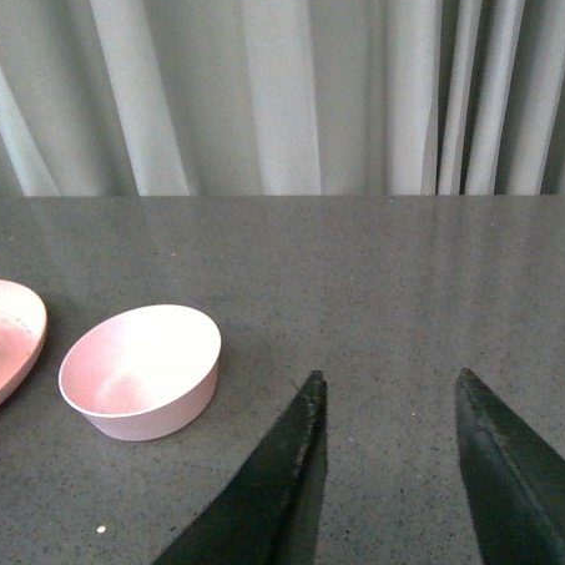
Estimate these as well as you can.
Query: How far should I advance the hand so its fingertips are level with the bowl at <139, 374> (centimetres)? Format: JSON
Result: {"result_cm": 23.8}
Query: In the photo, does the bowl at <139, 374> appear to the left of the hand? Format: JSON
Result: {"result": true}
